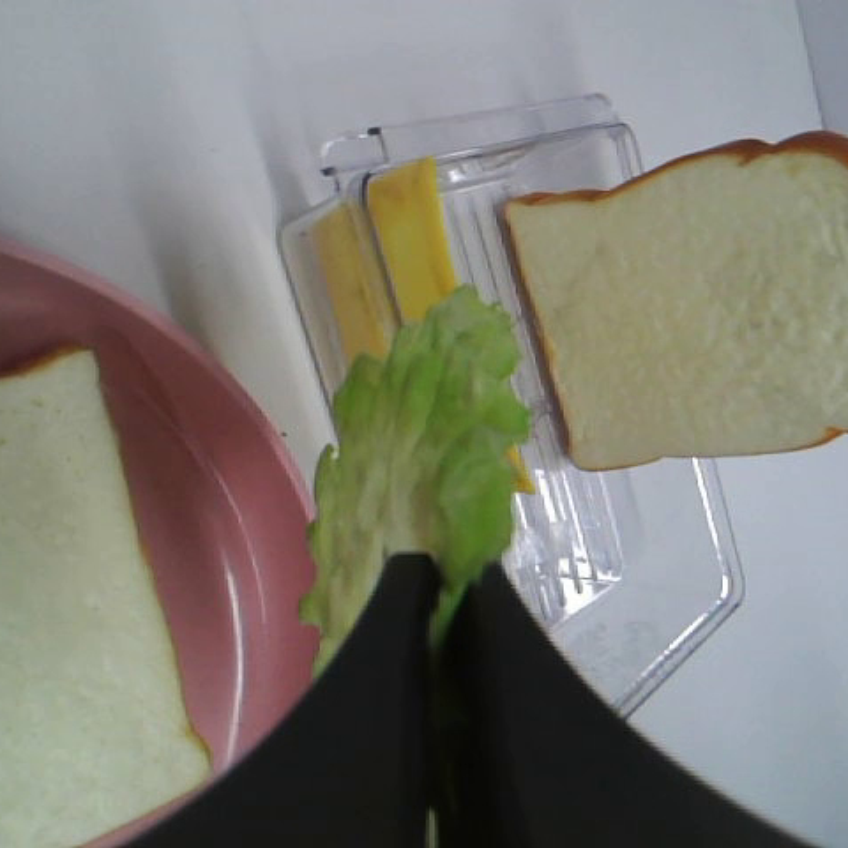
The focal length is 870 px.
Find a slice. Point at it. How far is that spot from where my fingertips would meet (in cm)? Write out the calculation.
Where the fingertips would meet: at (435, 614), depth ~ 12.1 cm
Slice: at (735, 301), depth ~ 28.6 cm
Forward = object depth - fingertip depth = 28.6 - 12.1 = 16.5 cm
Right of the fingertips ~ 9.8 cm
Down from the fingertips ~ -5.9 cm
Distance = sqrt(forward**2 + right**2 + down**2) = sqrt(16.5**2 + 9.8**2 + (-5.9)**2) = 20.1 cm
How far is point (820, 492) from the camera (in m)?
0.512
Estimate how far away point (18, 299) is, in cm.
19.7
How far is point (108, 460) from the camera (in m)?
0.201
